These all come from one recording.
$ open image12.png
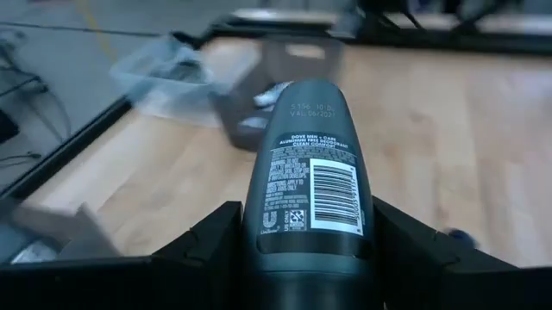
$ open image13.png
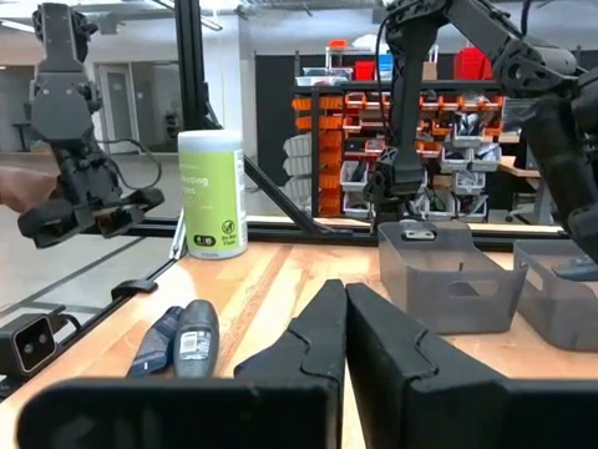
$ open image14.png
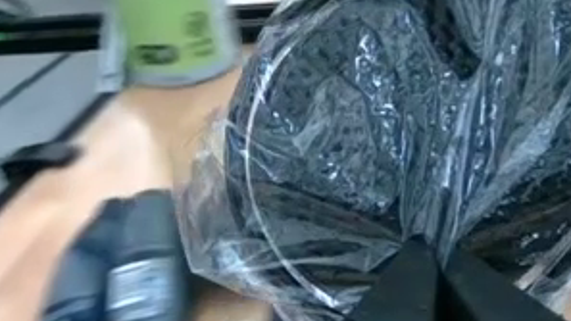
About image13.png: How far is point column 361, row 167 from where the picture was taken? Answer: 235.8 cm
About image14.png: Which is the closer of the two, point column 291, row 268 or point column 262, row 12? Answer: Point column 291, row 268
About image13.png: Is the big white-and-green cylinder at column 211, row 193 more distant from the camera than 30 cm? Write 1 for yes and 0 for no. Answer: 1
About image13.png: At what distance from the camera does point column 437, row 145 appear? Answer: 226.0 cm
